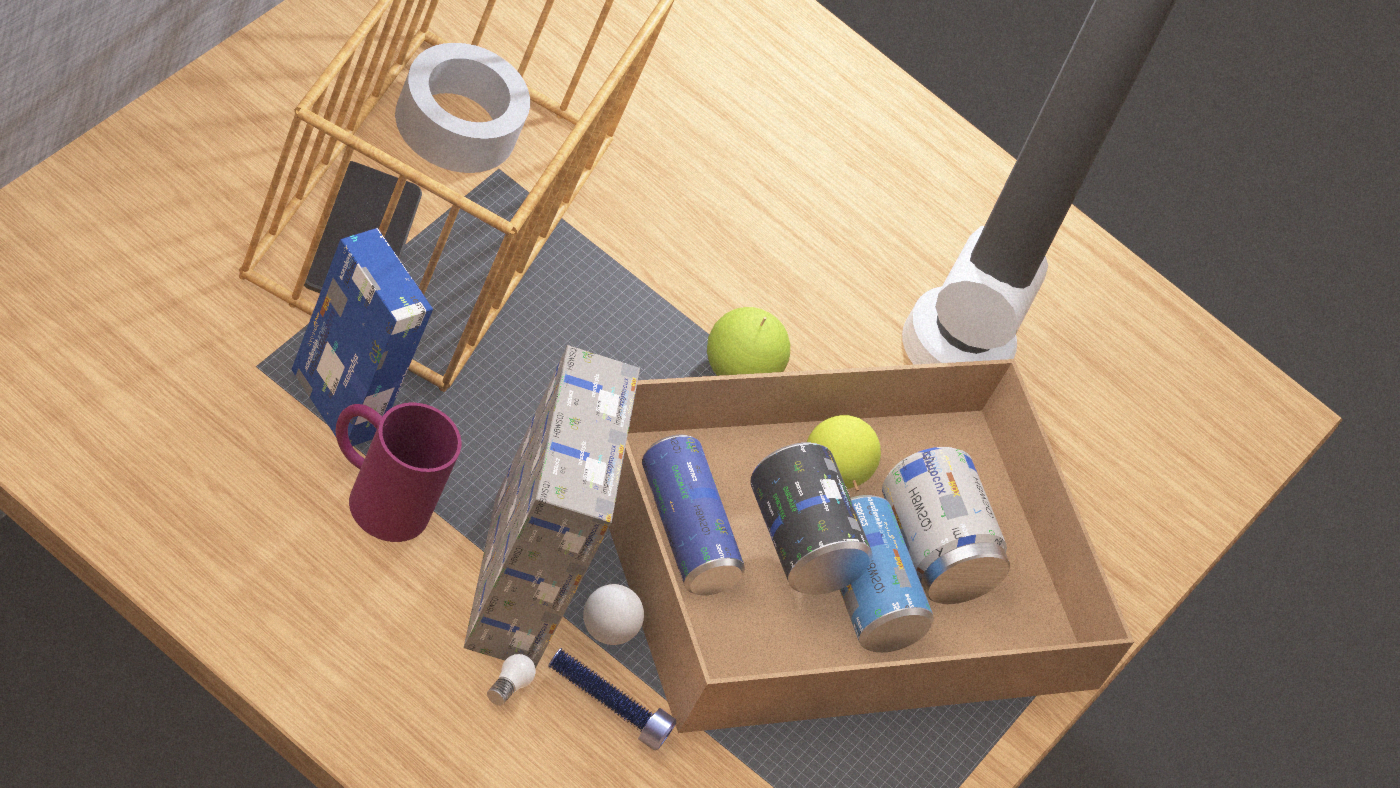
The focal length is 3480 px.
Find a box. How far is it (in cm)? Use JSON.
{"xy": [361, 333], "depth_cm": 281.4}
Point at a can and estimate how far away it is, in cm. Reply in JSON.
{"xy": [886, 585], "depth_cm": 290.5}
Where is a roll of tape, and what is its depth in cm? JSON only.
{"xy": [452, 132], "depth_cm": 308.6}
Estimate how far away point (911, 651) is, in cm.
295.4
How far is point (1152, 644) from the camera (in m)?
3.896
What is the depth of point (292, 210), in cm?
302.0
